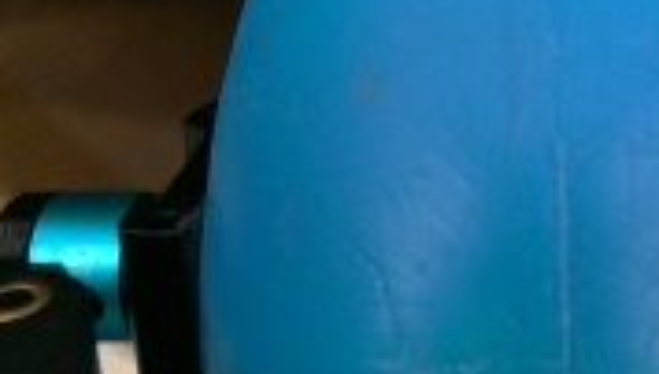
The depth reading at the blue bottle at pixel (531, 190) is 2.6 inches.
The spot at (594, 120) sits 2.6 inches from the camera.
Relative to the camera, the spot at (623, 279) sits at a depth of 2.5 inches.
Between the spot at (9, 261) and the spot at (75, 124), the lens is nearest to the spot at (9, 261).
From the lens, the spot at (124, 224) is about 3.3 inches away.
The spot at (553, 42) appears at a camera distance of 2.7 inches.
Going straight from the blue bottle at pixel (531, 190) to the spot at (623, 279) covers 0.4 inches.
